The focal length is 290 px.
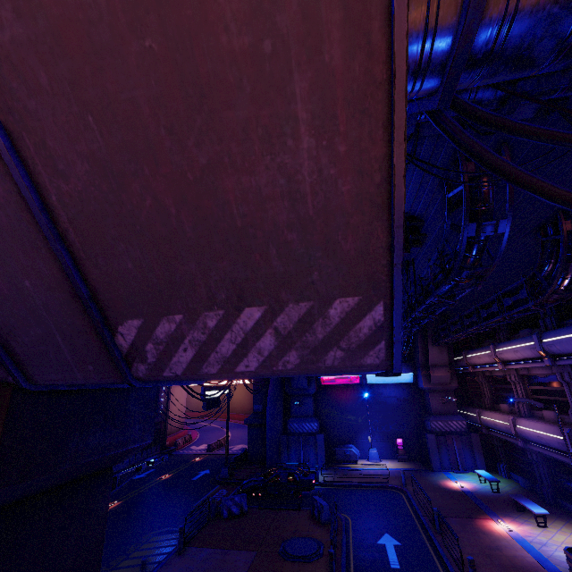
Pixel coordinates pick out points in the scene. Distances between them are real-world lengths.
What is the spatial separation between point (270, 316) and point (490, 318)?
1752 centimetres

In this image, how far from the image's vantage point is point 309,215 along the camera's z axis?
2184 millimetres

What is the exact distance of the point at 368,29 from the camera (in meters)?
1.66

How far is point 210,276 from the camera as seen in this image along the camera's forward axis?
252 cm

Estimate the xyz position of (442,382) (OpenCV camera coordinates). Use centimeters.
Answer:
(1412, 865, 2575)

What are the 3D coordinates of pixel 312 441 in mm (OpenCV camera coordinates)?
(2395, 14170, 25984)

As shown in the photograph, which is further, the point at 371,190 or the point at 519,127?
the point at 519,127

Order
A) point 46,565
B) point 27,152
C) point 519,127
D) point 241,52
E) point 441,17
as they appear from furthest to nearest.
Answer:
point 46,565 → point 519,127 → point 441,17 → point 27,152 → point 241,52

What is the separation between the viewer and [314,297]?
2498mm

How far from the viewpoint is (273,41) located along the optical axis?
1734 mm

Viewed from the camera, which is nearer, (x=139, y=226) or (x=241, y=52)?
(x=241, y=52)

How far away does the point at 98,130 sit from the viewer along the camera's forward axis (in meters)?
2.08

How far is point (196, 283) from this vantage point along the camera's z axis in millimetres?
2570

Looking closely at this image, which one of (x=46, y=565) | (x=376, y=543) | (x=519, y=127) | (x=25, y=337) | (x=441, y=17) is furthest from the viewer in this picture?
(x=376, y=543)

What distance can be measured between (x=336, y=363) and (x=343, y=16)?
2588 millimetres

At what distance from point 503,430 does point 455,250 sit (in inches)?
724

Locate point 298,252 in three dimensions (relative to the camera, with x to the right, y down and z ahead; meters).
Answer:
(0.10, -0.27, 2.33)

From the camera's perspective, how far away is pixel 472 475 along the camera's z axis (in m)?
22.1

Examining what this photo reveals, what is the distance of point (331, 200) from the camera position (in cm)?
212

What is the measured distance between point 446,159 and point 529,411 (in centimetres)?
1924

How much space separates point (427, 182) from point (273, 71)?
7.93 metres

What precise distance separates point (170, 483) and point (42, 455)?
25.3 meters

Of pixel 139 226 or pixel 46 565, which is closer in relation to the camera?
pixel 139 226
